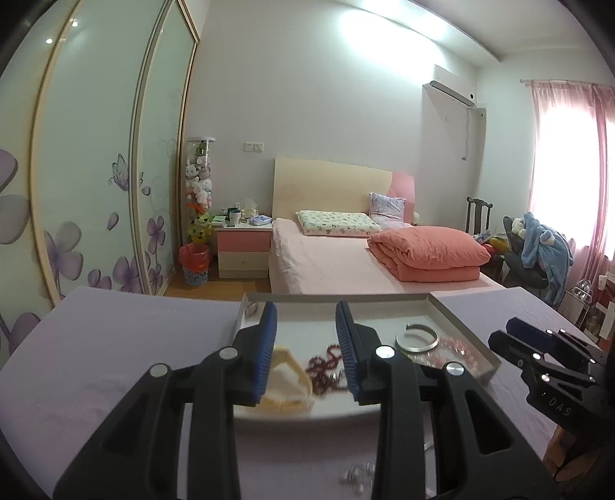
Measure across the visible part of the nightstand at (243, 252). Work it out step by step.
Real size ≈ 46.6 cm
Edges: (243, 278), (244, 222)
Apparent size = √((244 − 243)² + (278 − 222)²) = 56 px
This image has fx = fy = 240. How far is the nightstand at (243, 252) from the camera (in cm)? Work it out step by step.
Distance from the camera = focal length × real size / apparent size = 240 × 46.6 / 56 = 199.7 cm
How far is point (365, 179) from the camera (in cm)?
217.3
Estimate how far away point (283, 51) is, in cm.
164.6
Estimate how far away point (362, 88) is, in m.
1.914
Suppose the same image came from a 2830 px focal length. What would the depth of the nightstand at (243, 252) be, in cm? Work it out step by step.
Distance from the camera = focal length × real size / apparent size = 2830 × 46.6 / 56 = 2355.0 cm
